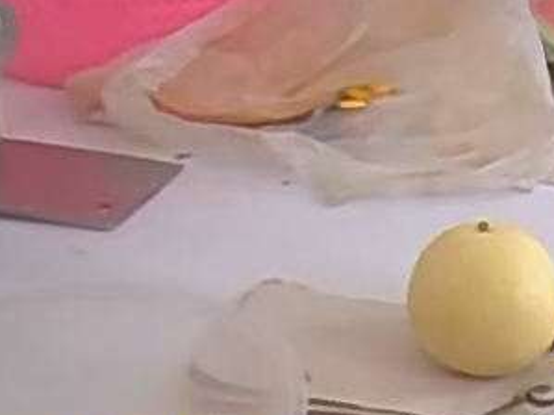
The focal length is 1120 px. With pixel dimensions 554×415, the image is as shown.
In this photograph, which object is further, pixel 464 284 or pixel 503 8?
pixel 503 8

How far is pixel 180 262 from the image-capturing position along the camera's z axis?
561mm

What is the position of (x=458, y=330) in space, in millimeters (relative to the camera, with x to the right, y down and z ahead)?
(72, 49, 440)

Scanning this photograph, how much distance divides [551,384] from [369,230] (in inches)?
6.78

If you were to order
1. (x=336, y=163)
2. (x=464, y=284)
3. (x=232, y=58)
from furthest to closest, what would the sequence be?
(x=232, y=58) > (x=336, y=163) > (x=464, y=284)

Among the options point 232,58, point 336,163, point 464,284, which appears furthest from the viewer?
point 232,58

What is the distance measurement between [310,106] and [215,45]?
0.08m

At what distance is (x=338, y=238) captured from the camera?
576 mm

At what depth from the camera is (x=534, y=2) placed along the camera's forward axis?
639 millimetres

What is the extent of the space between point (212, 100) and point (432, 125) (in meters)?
0.13

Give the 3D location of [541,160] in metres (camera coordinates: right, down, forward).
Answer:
(0.139, -0.025, 0.582)

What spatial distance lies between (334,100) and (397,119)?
1.43 inches

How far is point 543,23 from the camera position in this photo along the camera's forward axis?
635 mm

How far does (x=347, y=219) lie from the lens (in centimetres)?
58.2

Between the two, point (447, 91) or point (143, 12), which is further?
point (143, 12)

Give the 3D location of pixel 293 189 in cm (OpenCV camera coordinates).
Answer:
(0.9, -0.9, 59.9)

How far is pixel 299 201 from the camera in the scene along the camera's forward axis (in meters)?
0.59

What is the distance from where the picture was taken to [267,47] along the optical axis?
2.135 ft

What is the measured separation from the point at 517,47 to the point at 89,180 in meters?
0.25

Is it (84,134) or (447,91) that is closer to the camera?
(447,91)

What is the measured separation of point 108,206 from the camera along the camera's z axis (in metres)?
0.60

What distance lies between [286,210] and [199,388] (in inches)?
6.41

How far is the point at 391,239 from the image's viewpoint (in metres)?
0.57
